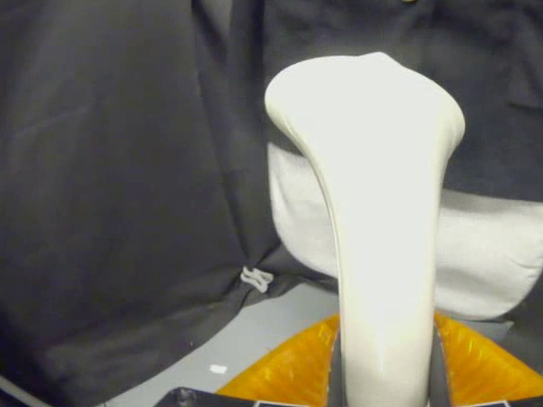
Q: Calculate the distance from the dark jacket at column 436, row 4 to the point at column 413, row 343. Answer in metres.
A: 0.28 metres.
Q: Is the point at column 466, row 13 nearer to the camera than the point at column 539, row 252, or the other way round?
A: The point at column 466, row 13.
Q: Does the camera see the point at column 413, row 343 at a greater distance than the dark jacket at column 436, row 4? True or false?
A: False.
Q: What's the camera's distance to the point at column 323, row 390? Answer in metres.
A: 0.09 metres.
